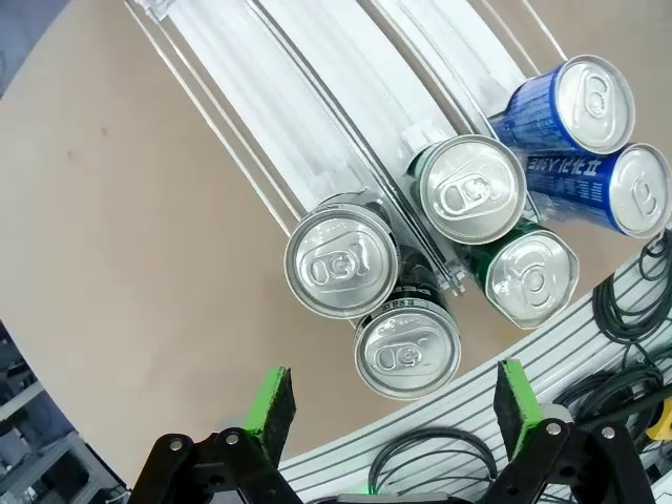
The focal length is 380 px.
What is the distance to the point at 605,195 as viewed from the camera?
16.1 cm

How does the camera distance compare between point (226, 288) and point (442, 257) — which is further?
point (226, 288)

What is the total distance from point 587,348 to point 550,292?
0.417m

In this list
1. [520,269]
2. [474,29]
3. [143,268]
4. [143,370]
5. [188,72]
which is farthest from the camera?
[143,370]

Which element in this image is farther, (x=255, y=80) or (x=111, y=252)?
(x=111, y=252)

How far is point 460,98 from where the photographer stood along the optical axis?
27.7cm

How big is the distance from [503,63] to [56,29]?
1.594ft

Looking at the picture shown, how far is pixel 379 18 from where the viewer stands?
26.9 centimetres

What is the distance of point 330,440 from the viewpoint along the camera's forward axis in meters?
0.380

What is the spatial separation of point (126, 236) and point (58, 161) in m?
0.133

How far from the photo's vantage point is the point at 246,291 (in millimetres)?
347

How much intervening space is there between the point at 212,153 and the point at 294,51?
4.50 inches

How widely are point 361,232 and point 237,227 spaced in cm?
19.0

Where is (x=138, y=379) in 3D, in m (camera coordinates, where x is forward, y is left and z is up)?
(0.395, 0.233, -0.147)

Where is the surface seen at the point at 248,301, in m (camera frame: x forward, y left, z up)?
(0.349, 0.081, -0.043)

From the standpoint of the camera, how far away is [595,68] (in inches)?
5.65

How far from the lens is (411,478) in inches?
21.51

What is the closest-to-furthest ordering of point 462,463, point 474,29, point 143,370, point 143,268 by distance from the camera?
point 474,29 → point 143,268 → point 143,370 → point 462,463

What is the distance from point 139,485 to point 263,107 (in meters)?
0.287

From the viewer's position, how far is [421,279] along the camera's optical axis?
0.225 metres

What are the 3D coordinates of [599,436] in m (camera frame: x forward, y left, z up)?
(0.078, -0.073, -0.049)

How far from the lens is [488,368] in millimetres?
495
